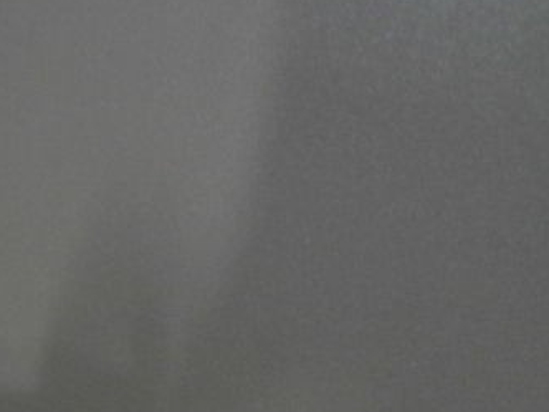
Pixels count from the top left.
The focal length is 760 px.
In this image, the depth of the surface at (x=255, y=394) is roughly 0.19 metres.
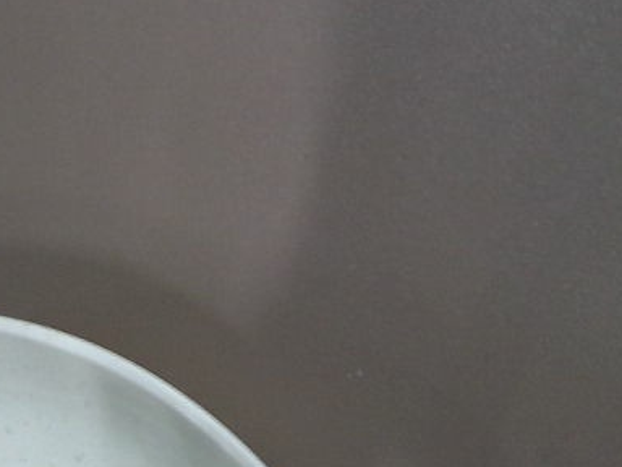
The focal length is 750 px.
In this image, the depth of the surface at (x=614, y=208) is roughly 0.16 metres.
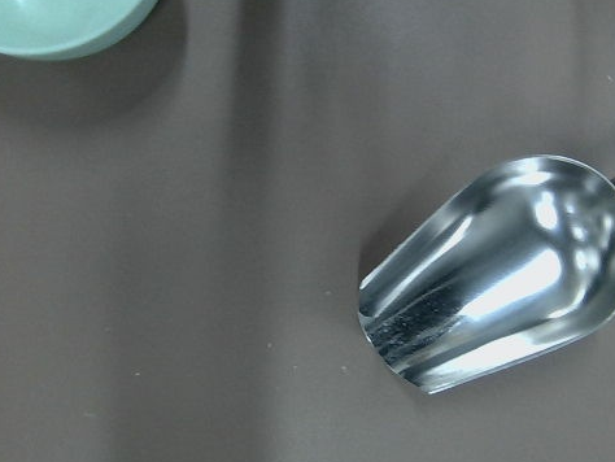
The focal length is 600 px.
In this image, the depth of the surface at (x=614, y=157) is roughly 0.33 metres.
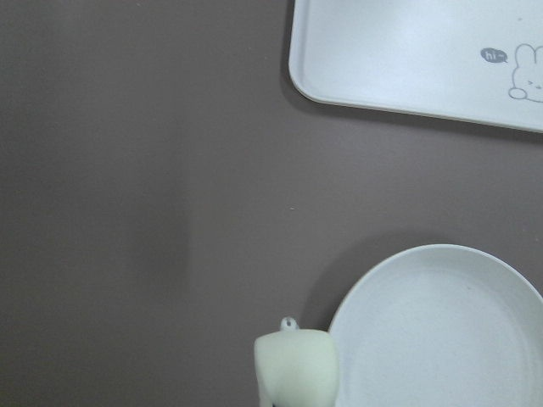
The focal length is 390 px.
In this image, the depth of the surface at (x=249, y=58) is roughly 0.36 metres.
